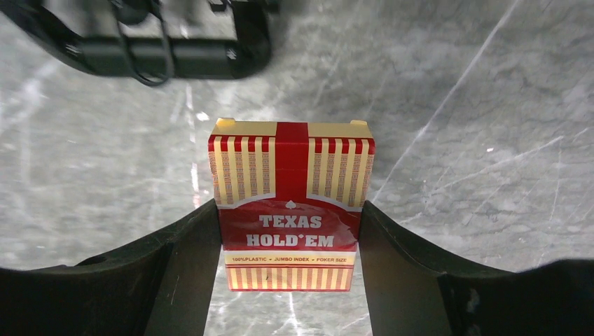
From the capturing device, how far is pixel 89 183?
242 millimetres

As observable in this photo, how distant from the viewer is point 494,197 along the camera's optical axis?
0.226 metres

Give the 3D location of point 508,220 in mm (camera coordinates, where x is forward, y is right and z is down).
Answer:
(233, 159, 42)

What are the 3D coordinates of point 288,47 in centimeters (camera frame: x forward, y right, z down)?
(19.1, -0.9, -7.5)

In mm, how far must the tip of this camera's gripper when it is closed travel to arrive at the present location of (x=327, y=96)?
87

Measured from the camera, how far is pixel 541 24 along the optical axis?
0.177 m

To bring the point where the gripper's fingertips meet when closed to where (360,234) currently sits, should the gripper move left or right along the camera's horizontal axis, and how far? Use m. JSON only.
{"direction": "right", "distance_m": 0.031}

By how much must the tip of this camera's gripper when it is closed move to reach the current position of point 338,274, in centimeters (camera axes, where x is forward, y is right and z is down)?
(0.3, 2.4, 3.6)

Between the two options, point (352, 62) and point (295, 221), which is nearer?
point (295, 221)

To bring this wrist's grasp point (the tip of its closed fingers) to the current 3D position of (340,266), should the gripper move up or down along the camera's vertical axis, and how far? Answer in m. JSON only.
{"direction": "down", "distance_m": 0.030}

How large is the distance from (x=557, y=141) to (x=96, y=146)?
33.1 centimetres

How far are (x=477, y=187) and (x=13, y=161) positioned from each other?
35.9 cm

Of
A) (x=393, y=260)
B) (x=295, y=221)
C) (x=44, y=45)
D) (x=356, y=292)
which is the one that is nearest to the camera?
(x=393, y=260)

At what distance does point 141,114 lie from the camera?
21.5cm

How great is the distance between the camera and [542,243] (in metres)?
0.241

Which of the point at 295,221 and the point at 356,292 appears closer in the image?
the point at 295,221

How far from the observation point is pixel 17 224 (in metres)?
0.265

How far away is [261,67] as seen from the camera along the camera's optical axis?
0.183 meters

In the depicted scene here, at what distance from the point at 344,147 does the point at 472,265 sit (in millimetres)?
58

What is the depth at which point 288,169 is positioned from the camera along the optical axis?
11.9 centimetres

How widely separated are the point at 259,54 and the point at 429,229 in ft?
0.601

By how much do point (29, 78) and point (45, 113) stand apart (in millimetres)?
24

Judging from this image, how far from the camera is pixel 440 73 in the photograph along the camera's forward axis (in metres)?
0.192

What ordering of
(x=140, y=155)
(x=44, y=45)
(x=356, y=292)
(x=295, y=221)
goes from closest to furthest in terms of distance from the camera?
1. (x=295, y=221)
2. (x=44, y=45)
3. (x=140, y=155)
4. (x=356, y=292)

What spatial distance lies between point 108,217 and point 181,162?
0.294 ft

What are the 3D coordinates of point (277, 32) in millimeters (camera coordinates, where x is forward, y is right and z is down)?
(188, -16, -83)
